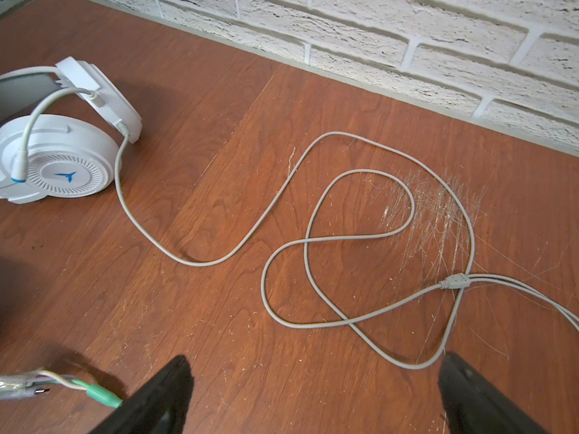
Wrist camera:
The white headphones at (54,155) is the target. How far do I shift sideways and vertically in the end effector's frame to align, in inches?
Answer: Shift 10.5 in to the left and 1.0 in up.
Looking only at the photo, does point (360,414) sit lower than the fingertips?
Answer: Yes.
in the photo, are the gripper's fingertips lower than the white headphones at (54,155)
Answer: Yes.
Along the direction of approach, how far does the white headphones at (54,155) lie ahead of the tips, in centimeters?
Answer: 20.8 cm.
